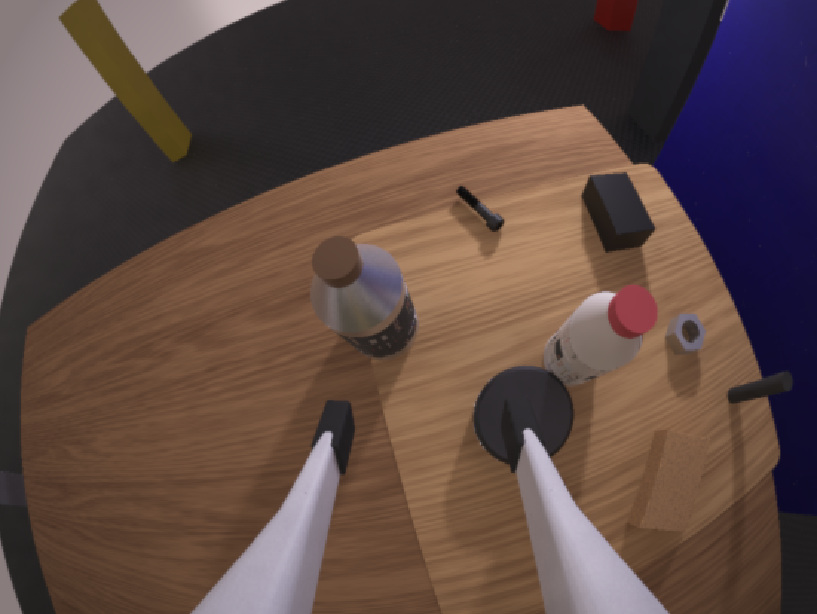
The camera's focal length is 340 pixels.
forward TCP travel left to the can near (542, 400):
3.6 in.
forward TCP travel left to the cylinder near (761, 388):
1.6 in.
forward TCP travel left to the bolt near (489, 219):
9.4 in.
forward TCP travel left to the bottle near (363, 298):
3.4 in.
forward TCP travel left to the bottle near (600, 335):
2.3 in.
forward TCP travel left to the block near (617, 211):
8.2 in.
